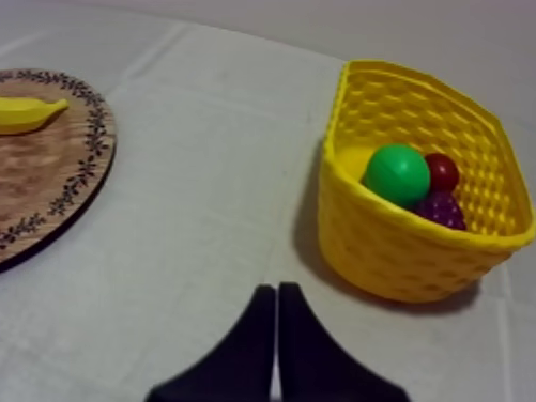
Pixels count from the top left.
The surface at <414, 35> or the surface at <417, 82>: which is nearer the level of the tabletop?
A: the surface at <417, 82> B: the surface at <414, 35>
B
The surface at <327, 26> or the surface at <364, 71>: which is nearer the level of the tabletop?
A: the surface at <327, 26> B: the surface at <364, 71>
A
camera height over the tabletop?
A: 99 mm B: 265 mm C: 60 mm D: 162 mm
B
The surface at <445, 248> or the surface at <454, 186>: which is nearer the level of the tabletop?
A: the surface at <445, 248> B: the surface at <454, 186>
B
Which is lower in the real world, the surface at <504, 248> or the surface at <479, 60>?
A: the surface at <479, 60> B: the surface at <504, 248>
A
